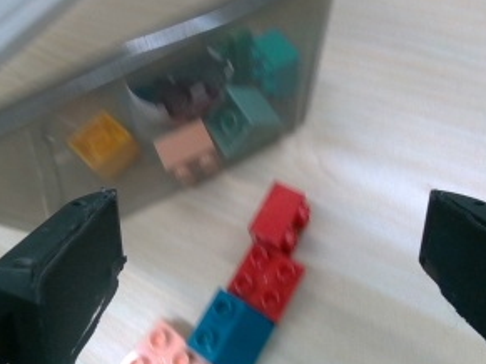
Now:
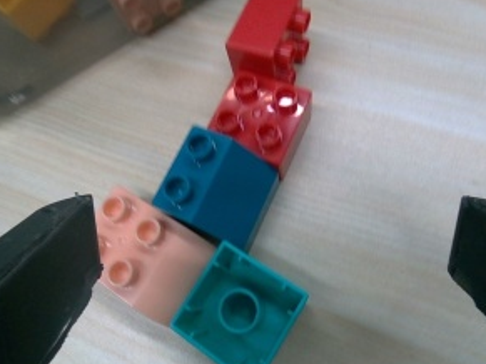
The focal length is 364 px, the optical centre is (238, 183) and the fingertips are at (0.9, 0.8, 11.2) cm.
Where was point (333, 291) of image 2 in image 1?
out of view
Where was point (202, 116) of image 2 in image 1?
[225, 259]
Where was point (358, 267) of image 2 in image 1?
out of view
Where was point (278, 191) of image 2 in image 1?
[274, 333]
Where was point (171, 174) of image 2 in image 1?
[201, 327]
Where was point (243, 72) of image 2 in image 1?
[258, 245]
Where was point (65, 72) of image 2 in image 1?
[128, 210]
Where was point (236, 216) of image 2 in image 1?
[242, 356]
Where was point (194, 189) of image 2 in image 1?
[216, 339]
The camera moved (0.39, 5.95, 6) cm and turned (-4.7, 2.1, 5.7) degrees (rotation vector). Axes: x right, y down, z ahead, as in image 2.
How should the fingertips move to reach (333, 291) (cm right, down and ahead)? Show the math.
Match in image 1: out of view, so can't triangulate
Estimated depth ≈ 13.0 cm
Right of the camera = (x - centre x) × depth / focal length = (333 - 238) × 13.0 / 364 = 3.4 cm
Down from the camera = (y - centre y) × depth / focal length = (291 - 183) × 13.0 / 364 = 3.9 cm
Offset = (right, down, depth) - fingertips = (3.4, 3.9, 13.0) - (0.9, 0.8, 11.2) = (2.5, 3.1, 1.8) cm
If I closed now, would that point be between the fingertips? no
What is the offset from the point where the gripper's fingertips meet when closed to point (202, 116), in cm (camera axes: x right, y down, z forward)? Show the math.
Match in image 1: (225, 259)
Lens distortion: small
With the camera's turn undone = (225, 259) rotated by (4.7, -2.1, -5.7) degrees = (218, 230)
Disparity in y = 230 - 116 = 114 px
Pixels from centre = 230 - 183 = 47 px
Depth = (focal length × move down - pixels from centre × move ahead) / disparity = (364 × 5.95 - 47 × 6) / 114 = (2165.8 - 282) / 114 = 1883.8 / 114 = 16.5 cm
Right of the camera = (x - centre x) × depth / focal length = (202 - 238) × 16.5 / 364 = -1.6 cm
Down from the camera = (y - centre y) × depth / focal length = (116 - 183) × 16.5 / 364 = -3.0 cm
Offset = (right, down, depth) - fingertips = (-1.6, -3.0, 16.5) - (0.9, 0.8, 11.2) = (-2.5, -3.8, 5.3) cm
If I closed now, would that point be between the fingertips? no
